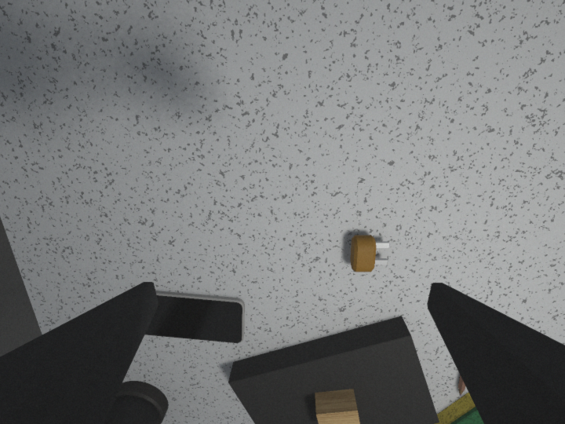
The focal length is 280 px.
**Question:** the phone @ (x=198, y=317) further than 700 mm from cam
(A) No
(B) Yes
**Answer:** (A)

**Question:** in the picture how much farther away the box @ (x=335, y=367) is than the charger @ (x=366, y=253)
(A) 71 mm
(B) 50 mm
**Answer:** (B)

**Question:** From the camera's point of view, is the point at (x=417, y=263) or the point at (x=196, y=340) farther away?
(A) the point at (x=196, y=340)
(B) the point at (x=417, y=263)
**Answer:** (A)

**Question:** Which is farther out, the point at (x=94, y=140) or the block @ (x=337, y=407)?
(A) the block @ (x=337, y=407)
(B) the point at (x=94, y=140)
**Answer:** (A)

**Question:** Is the point at (x=196, y=256) farther from the camera than the point at (x=268, y=104)?
(A) No
(B) Yes
**Answer:** (B)

